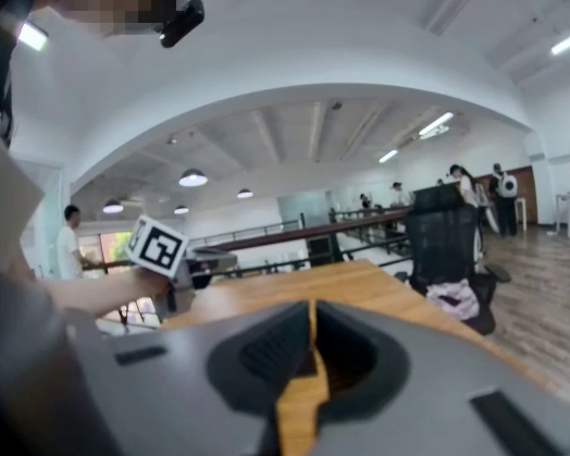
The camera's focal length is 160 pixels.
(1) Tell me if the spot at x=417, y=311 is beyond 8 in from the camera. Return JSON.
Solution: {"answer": true}
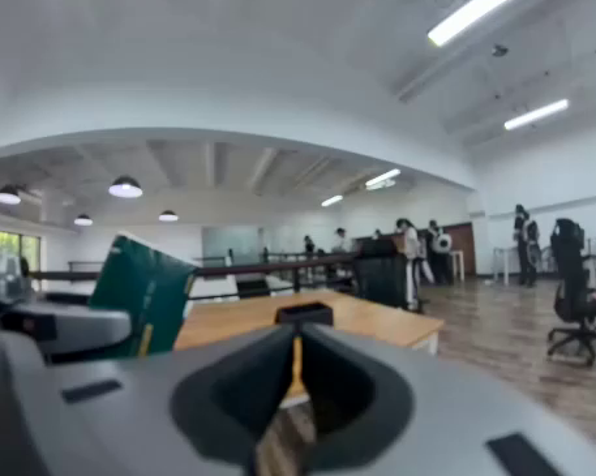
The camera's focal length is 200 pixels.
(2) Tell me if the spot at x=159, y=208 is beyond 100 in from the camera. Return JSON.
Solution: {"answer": true}
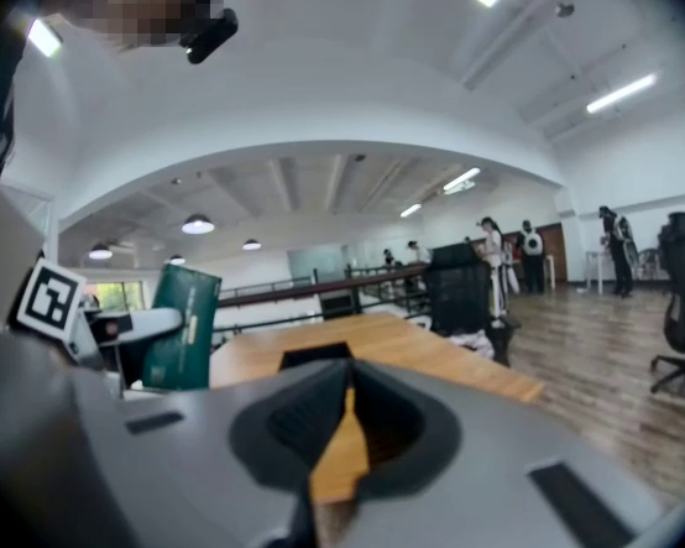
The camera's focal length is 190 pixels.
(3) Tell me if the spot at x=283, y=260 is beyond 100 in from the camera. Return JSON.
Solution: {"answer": true}
